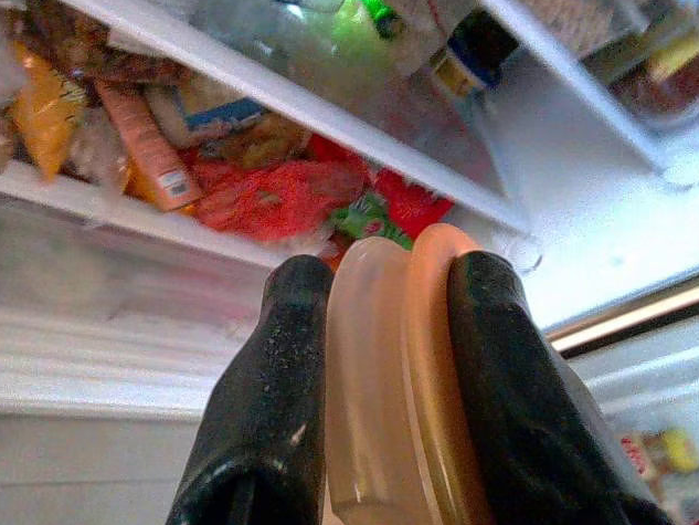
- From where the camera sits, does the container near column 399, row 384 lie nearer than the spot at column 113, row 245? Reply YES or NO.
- YES
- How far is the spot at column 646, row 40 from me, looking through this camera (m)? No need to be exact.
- 0.37 meters
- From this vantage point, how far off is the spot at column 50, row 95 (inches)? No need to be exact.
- 17 inches
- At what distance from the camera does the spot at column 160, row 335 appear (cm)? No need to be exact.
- 72 centimeters
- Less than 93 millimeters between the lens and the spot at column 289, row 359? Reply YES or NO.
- YES
